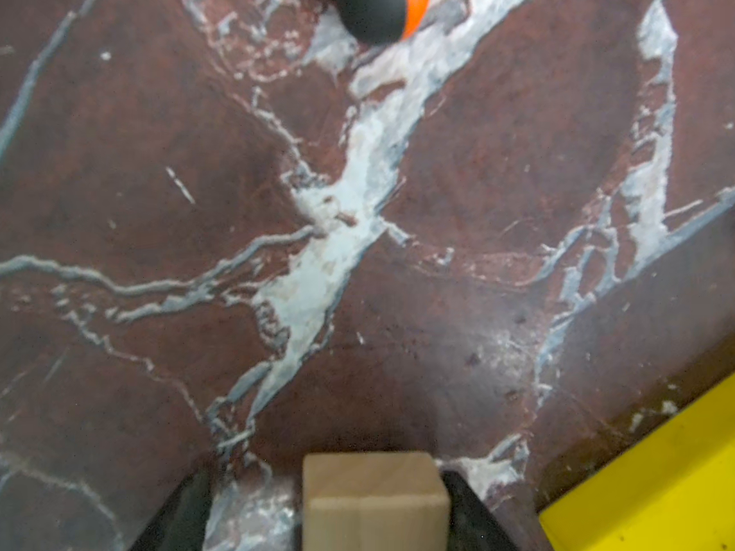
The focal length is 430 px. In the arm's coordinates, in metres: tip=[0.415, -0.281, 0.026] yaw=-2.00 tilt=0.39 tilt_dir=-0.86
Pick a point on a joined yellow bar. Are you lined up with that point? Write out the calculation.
Joined yellow bar: at (674, 513)
Spot straight below the gripper: (321, 491)
Gap right in the picture ≈ 0.082 m
Gap up in the picture ≈ -0.010 m
Picture right, in the arm's axes = (cos(yaw), sin(yaw)) = (cos(-2.00), sin(-2.00)) = (-0.416, -0.909)
Picture up, in the arm's axes = (-sin(yaw), cos(yaw)) = (0.909, -0.416)
Move = gap right * picture right + gap up * picture up = 0.082 * (-0.416, -0.909) + (-0.010) * (0.909, -0.416) = (-0.043, -0.070) m
New position = tip + move = (0.415, -0.281) + (-0.043, -0.070) = (0.372, -0.351) m
Distance to move = sqrt((-0.043)^2 + (-0.070)^2) = 0.082 m
Lined up (within 0.02 m)? 0.082 >= 0.02, so no
